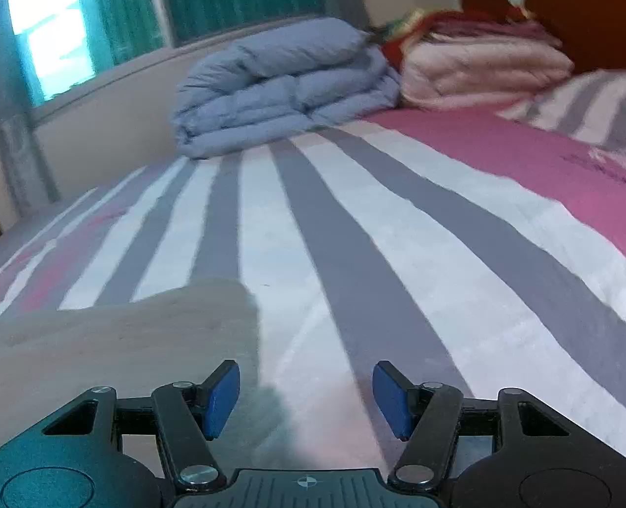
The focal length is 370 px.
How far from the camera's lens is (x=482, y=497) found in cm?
4.5

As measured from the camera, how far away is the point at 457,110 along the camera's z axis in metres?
0.697

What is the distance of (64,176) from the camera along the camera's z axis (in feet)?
4.667

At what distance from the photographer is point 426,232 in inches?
10.26

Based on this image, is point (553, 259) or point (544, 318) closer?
point (544, 318)

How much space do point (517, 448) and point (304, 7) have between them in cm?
185.0

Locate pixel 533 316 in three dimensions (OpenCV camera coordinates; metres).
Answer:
(0.113, 0.030, 0.161)

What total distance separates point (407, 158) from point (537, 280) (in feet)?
0.932

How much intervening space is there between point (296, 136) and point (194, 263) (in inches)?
20.32

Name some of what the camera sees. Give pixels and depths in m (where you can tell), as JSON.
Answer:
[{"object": "bed sheet", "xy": [356, 244], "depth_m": 0.265}, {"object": "folded blue duvet", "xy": [282, 88], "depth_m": 0.762}, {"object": "striped pillow", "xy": [617, 112]}, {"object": "beige pants", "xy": [76, 348], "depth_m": 0.201}]

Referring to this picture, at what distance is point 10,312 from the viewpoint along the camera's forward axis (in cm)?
32.8

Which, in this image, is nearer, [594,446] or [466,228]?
[594,446]

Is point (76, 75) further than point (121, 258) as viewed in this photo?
Yes

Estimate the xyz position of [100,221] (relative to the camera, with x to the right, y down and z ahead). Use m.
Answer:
(-0.358, -0.059, 0.547)

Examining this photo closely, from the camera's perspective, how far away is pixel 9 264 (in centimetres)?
53.9

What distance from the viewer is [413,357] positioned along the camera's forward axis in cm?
16.1

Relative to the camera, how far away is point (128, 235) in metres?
0.432

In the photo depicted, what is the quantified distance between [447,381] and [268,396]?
0.081 metres
